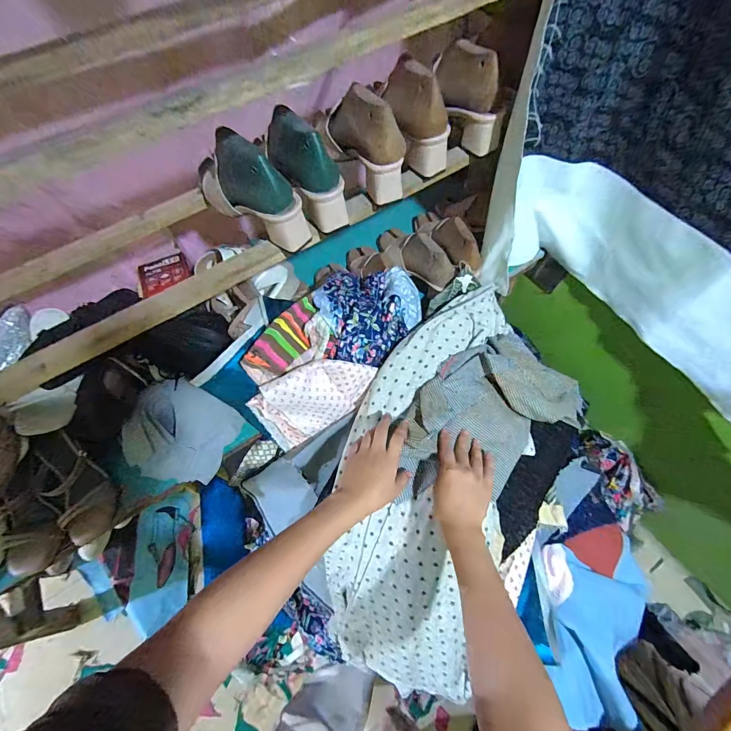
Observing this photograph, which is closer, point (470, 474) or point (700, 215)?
point (470, 474)

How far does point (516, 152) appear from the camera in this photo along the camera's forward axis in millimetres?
509

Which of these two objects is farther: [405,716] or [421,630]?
[405,716]

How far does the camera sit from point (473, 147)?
0.555 meters

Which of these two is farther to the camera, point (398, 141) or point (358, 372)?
point (358, 372)

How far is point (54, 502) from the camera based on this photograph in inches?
22.03

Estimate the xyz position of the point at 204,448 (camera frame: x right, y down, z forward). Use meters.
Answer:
(-0.283, 0.146, 0.605)

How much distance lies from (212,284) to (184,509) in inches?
37.43

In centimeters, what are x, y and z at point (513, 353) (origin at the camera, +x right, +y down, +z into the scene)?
(26.0, -2.2, 60.4)

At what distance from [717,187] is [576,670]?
725 mm

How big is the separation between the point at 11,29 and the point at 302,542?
76.2cm

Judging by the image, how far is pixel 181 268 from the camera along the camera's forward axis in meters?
0.701

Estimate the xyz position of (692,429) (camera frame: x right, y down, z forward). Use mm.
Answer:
(963, 189, 1009)

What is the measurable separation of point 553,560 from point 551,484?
0.378 ft

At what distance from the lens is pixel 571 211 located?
2.360ft

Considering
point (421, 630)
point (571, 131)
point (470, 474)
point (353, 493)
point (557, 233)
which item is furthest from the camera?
point (557, 233)

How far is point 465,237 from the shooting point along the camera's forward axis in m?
0.670

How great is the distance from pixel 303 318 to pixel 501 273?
1.311 feet

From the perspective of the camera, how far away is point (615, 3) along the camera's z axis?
0.440 m

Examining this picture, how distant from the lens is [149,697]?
0.227 meters

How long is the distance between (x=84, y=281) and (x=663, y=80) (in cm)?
103.1

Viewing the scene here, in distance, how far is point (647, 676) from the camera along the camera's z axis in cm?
89.5

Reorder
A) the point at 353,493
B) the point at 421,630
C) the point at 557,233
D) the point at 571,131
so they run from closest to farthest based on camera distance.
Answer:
the point at 353,493 < the point at 421,630 < the point at 571,131 < the point at 557,233
